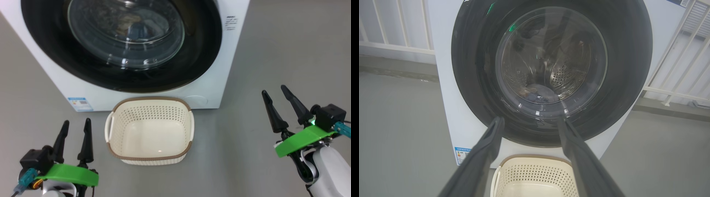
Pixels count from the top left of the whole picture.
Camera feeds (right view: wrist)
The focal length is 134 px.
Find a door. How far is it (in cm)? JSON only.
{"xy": [474, 68], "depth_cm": 30.7}
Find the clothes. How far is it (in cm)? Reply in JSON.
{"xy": [538, 93], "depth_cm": 40.6}
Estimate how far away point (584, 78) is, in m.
0.381
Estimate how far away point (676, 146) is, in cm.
83.2
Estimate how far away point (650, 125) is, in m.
1.006
